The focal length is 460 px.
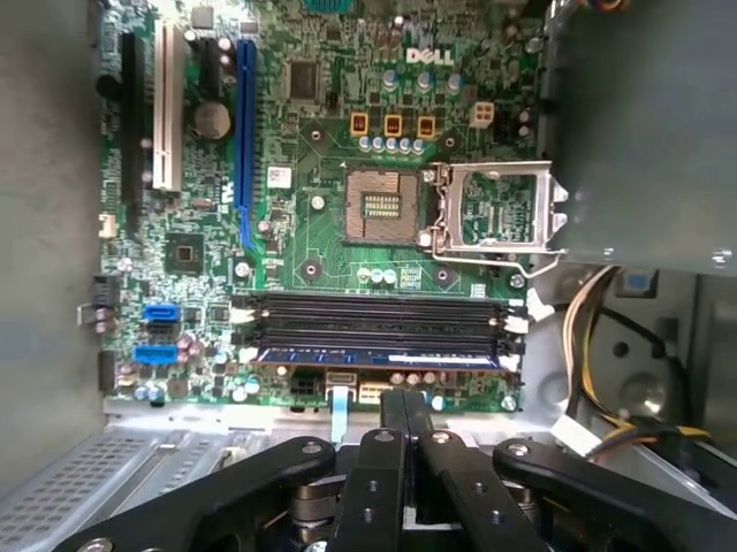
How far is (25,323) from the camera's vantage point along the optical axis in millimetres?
206

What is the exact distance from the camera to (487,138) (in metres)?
0.255

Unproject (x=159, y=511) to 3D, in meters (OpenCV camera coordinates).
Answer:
(-0.039, 0.043, 0.084)

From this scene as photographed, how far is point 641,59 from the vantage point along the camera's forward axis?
175 millimetres

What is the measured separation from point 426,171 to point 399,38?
75 millimetres

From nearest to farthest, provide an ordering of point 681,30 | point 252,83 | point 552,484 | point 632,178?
point 552,484, point 681,30, point 632,178, point 252,83

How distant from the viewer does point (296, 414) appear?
0.912 feet

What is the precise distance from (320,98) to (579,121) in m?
0.137

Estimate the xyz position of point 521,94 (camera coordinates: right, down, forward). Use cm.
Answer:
(8.5, -10.5, 25.3)

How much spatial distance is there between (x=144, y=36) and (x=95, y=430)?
0.738 feet

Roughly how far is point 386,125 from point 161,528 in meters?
0.216

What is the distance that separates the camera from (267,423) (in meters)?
0.279

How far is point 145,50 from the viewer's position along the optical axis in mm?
245

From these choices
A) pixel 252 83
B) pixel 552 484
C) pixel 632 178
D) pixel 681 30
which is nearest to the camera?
pixel 552 484

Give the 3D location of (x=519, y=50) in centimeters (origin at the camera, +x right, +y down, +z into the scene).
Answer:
(8.4, -12.9, 25.2)

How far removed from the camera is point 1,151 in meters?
0.189

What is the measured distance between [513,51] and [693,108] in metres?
0.130

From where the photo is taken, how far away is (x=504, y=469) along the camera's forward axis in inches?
4.18

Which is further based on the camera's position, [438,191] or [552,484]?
[438,191]

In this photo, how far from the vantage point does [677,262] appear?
0.498 ft

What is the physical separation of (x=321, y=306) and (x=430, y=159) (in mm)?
103

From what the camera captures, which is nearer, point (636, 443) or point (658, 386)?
point (636, 443)
